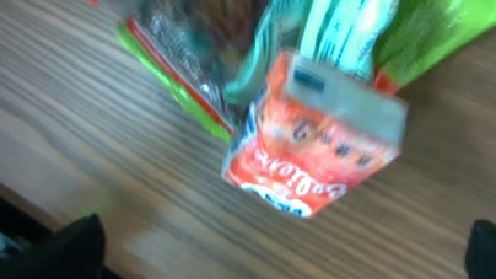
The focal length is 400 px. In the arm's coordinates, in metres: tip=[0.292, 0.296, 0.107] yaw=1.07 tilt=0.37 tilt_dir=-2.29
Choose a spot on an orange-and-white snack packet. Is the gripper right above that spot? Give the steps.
Orange-and-white snack packet: at (319, 137)
Where the gripper would land: (333, 150)
Gap right in the picture ≈ -0.005 m
Gap up in the picture ≈ 0.004 m
Picture right, in the arm's axes = (cos(yaw), sin(yaw)) = (cos(1.07), sin(1.07)) = (0.480, 0.877)
Picture up, in the arm's axes = (-sin(yaw), cos(yaw)) = (-0.877, 0.480)
Move = gap right * picture right + gap up * picture up = -0.005 * (0.480, 0.877) + 0.004 * (-0.877, 0.480) = (-0.006, -0.002) m
Goal = tip + move = (0.292, 0.296) + (-0.006, -0.002) = (0.286, 0.294) m
Length of the move = sqrt((-0.006)^2 + (-0.002)^2) = 0.006 m
Lined up (within 0.02 m)? 0.006 < 0.02, so yes
